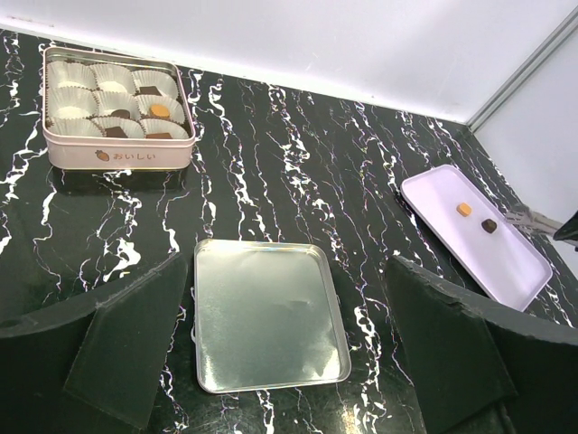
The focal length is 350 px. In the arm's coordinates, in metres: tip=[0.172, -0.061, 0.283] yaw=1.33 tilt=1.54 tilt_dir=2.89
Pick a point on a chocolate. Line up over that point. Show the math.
Chocolate: at (115, 131)
Going straight down, the gripper lands at: (191, 400)
Gap right in the picture ≈ -0.168 m
Gap up in the picture ≈ 0.319 m
Picture right, in the arm's axes = (cos(yaw), sin(yaw)) = (cos(1.33), sin(1.33)) = (0.238, 0.971)
Picture up, in the arm's axes = (-sin(yaw), cos(yaw)) = (-0.971, 0.238)
Move = gap right · picture right + gap up · picture up = -0.168 · (0.238, 0.971) + 0.319 · (-0.971, 0.238) = (-0.350, -0.087) m
Target = tip + move = (0.172, -0.061) + (-0.350, -0.087) = (-0.178, -0.148) m
Distance to move = √((-0.350)² + (-0.087)²) = 0.361 m
Lined up to begin with (within 0.02 m)? 0.361 ≥ 0.02, so no
